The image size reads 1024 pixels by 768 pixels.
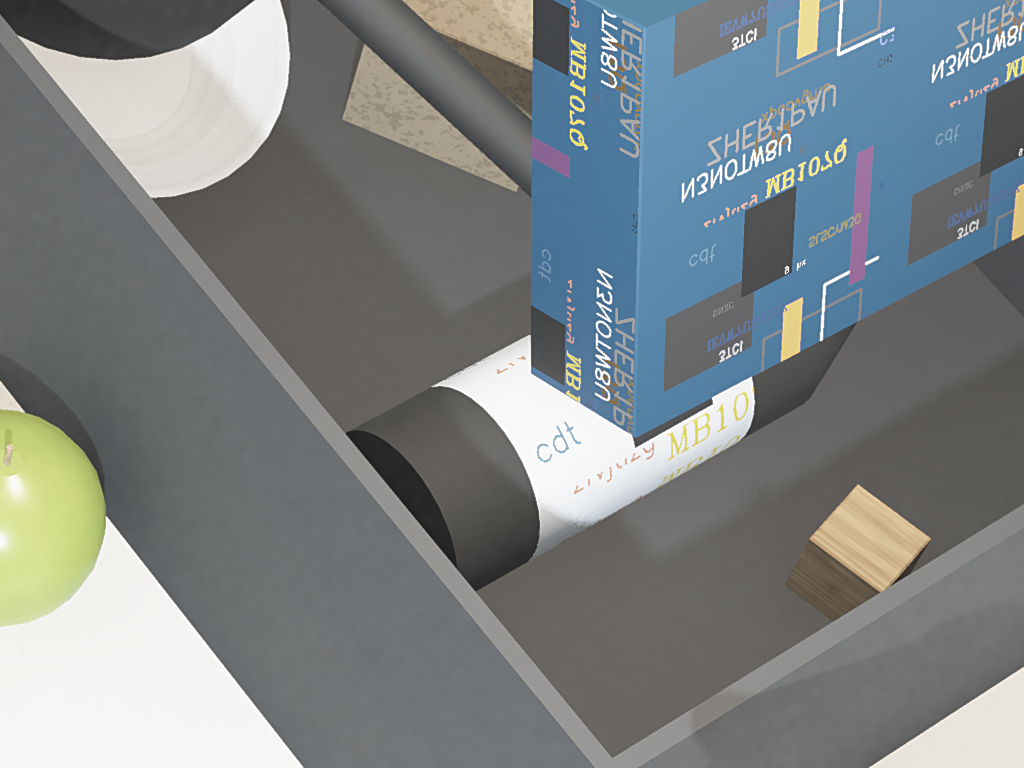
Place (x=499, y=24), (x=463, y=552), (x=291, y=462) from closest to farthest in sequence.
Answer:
1. (x=291, y=462)
2. (x=463, y=552)
3. (x=499, y=24)

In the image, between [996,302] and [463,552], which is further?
[996,302]

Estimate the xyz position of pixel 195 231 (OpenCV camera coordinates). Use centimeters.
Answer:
(-12.8, -6.2, 146.0)

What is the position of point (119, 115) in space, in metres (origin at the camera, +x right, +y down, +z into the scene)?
(-0.157, -0.108, 1.450)

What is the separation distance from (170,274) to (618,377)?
0.17m

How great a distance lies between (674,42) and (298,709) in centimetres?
28.2

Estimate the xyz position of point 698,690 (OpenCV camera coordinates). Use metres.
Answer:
(0.072, 0.118, 1.388)

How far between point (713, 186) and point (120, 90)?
0.29 metres

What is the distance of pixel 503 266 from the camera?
1485 mm

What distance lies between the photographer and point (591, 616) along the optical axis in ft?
4.58

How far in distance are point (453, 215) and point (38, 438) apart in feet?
0.84

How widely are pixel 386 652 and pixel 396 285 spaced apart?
0.26 m

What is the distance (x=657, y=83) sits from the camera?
1.24 m

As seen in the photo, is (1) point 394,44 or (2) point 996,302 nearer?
(1) point 394,44

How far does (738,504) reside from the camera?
1.44 metres

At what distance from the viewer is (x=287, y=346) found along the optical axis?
1438 mm

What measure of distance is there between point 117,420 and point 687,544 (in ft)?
0.79

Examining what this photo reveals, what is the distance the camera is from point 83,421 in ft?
4.45

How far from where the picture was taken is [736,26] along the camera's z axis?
125.5 centimetres

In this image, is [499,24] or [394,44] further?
[499,24]

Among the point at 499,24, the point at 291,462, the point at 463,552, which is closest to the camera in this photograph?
the point at 291,462

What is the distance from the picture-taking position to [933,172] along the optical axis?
1373 mm

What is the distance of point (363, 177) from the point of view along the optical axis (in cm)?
149.5
